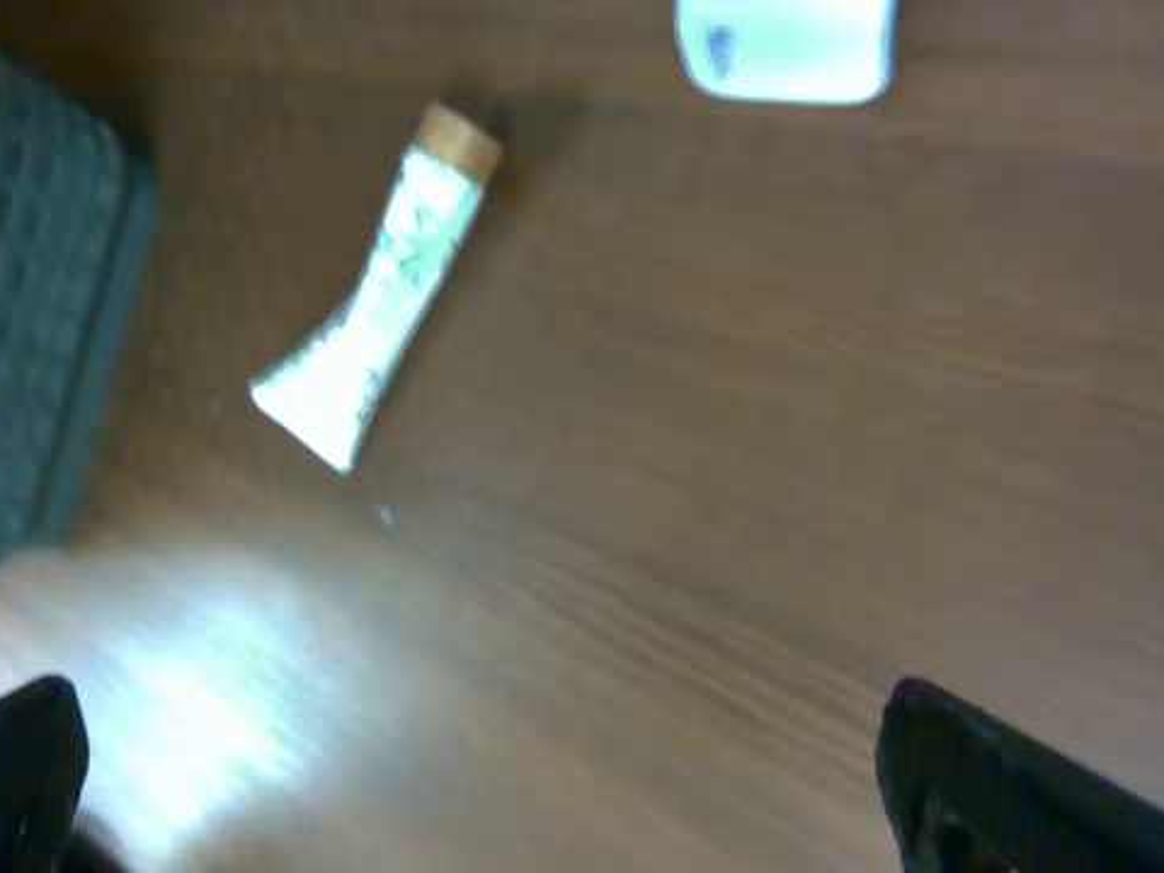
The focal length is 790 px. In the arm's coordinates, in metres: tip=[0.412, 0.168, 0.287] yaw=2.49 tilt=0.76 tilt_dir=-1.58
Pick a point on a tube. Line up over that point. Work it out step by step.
Tube: at (318, 391)
Spot straight below the gripper: (805, 603)
Offset right in the image ≈ -0.256 m
Offset up in the image ≈ 0.116 m
Image right, in the arm's axes = (cos(yaw), sin(yaw)) = (cos(2.49), sin(2.49)) = (-0.795, 0.606)
Image up, in the arm's axes = (-sin(yaw), cos(yaw)) = (-0.606, -0.795)
Move = offset right · image right + offset up · image up = -0.256 · (-0.795, 0.606) + 0.116 · (-0.606, -0.795) = (0.133, -0.247) m
Target = tip + move = (0.412, 0.168) + (0.133, -0.247) = (0.545, -0.079) m
Length of the move = √(0.133² + (-0.247)²) = 0.281 m
Lined up already (within 0.02 m)? 0.281 ≥ 0.02, so no
